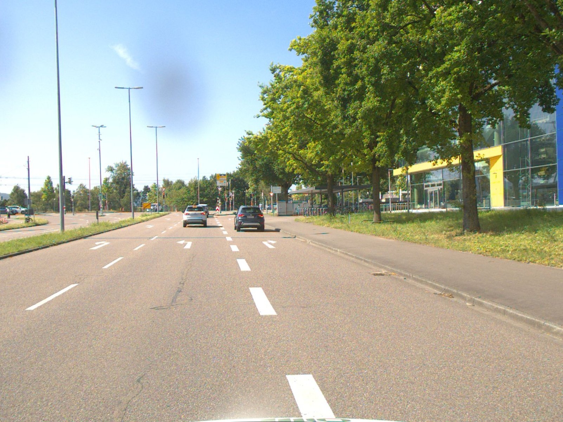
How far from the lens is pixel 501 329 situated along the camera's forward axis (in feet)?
23.6

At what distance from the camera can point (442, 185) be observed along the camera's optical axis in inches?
2499

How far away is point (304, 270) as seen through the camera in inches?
548

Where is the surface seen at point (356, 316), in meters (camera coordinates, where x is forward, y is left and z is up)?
(8.03, -1.06, -1.41)

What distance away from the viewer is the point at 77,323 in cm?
751

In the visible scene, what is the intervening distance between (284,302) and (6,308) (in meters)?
4.35

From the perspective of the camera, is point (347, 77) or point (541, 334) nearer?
point (541, 334)

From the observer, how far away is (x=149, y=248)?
68.7 ft

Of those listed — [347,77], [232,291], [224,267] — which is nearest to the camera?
[232,291]

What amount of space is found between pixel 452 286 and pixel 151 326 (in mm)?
5636

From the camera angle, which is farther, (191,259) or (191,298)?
(191,259)

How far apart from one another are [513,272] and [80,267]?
33.9 feet

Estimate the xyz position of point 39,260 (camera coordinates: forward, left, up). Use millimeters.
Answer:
(16603, 7104, -1372)

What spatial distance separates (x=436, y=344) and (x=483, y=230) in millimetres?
16137

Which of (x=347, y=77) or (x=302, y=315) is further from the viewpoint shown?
(x=347, y=77)

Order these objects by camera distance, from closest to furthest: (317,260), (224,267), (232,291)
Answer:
(232,291) → (224,267) → (317,260)

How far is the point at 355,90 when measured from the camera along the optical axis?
2102 cm

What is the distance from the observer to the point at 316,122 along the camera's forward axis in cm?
3337

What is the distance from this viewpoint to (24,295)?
9930 millimetres

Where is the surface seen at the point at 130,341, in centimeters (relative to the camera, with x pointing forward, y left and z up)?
(646, 172, -142)

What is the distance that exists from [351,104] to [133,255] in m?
9.55

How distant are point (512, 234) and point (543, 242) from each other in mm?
2718

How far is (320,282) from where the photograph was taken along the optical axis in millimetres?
11725
